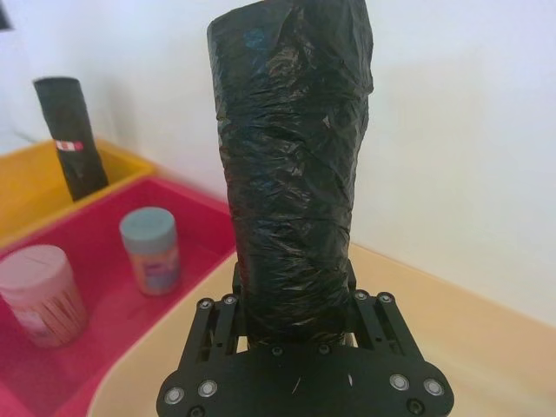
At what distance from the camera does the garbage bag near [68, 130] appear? 38.8 cm.
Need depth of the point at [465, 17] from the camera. 20.3 cm.
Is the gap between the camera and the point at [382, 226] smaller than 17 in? Yes.
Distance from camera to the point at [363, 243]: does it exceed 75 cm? No.
